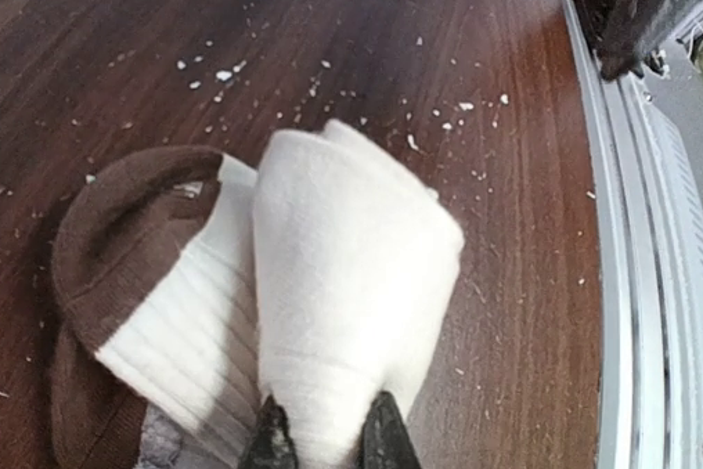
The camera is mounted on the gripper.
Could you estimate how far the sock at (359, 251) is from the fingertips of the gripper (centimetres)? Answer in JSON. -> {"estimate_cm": 3.8}
